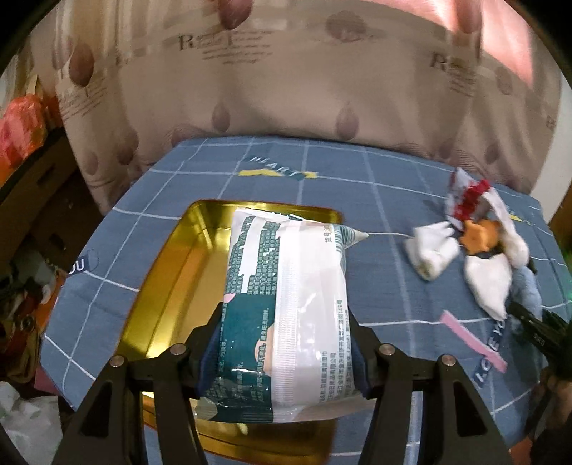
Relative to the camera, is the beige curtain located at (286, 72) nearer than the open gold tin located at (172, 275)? Nope
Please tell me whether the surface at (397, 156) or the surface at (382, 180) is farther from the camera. The surface at (397, 156)
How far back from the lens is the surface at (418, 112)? Approx. 353 mm
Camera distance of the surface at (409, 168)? Approx. 395 mm
